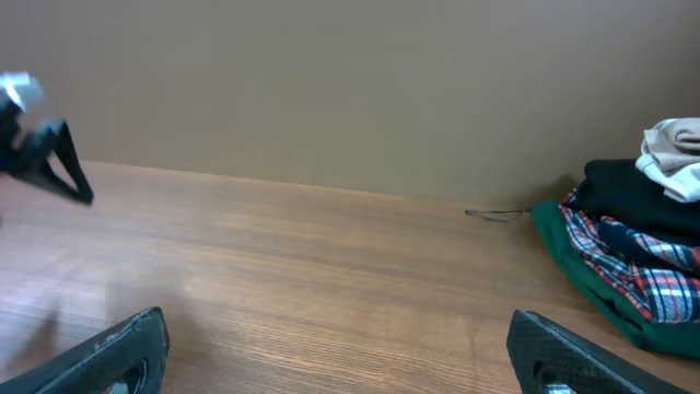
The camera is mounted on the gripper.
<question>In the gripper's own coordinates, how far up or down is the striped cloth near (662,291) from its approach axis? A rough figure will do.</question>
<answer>It's 0.14 m down.</answer>
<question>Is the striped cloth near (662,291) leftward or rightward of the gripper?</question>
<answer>Right, that's it.</answer>
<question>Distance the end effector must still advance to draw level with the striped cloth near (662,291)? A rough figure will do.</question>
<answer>0.18 m forward.</answer>
